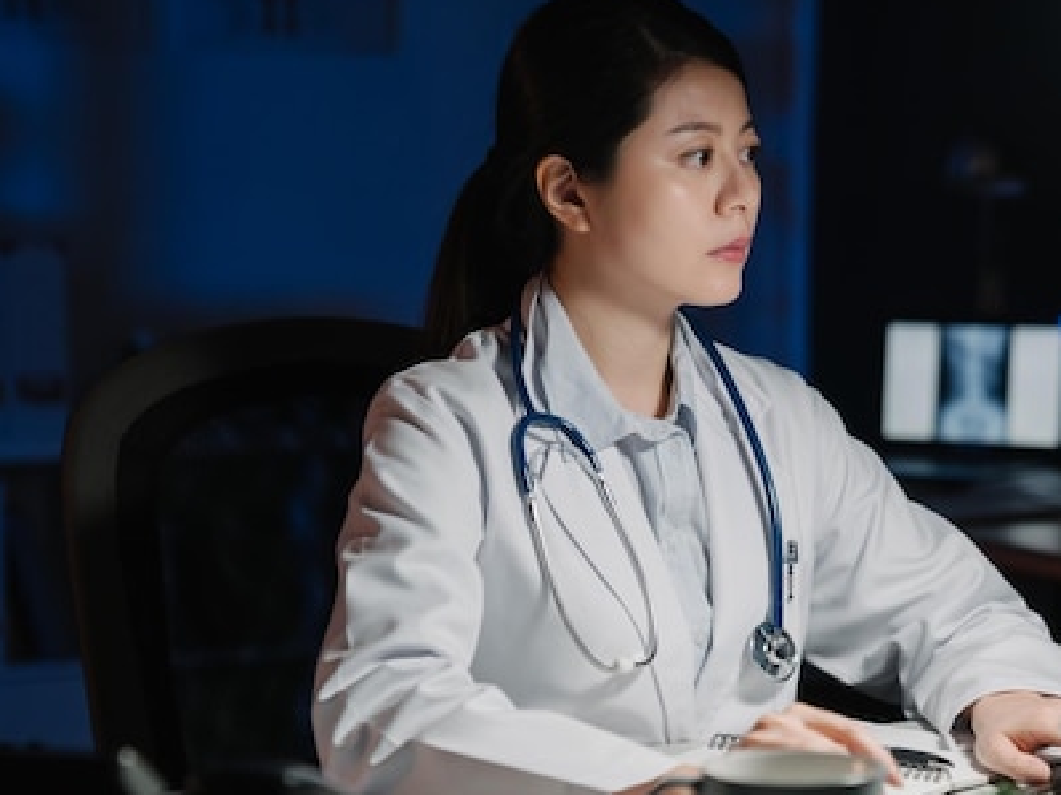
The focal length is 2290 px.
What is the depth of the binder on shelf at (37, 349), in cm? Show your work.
Opposite edges: (33, 244), (42, 455)
Real span: about 37.2 cm
Apparent span = sqrt((42 - 33)^2 + (455 - 244)^2) = 211 px
Depth = focal length * real span / apparent span = 2290 * 37.2 / 211 = 403.7 cm
